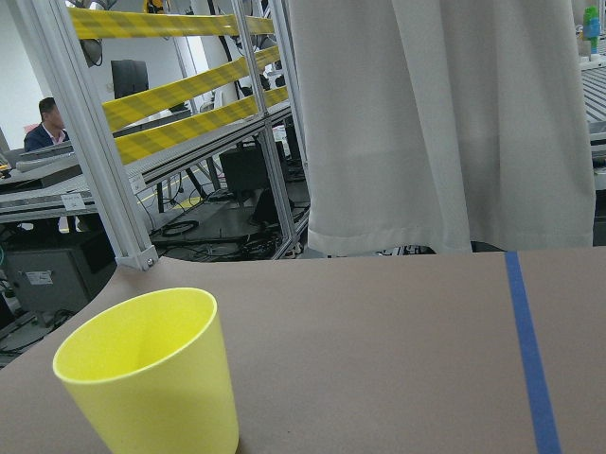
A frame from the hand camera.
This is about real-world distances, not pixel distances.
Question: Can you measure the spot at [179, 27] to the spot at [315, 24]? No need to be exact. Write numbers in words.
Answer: one hundred centimetres

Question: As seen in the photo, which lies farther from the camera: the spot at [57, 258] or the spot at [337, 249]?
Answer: the spot at [57, 258]

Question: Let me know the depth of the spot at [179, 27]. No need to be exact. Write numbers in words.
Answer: one hundred sixty-eight centimetres

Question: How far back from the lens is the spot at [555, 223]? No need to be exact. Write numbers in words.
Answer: eighty-three centimetres

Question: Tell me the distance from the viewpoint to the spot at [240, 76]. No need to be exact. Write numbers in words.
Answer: two hundred eight centimetres

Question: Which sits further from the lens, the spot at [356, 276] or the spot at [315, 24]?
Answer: the spot at [315, 24]

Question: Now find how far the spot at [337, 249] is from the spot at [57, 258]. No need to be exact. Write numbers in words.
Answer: one hundred thirty-six centimetres

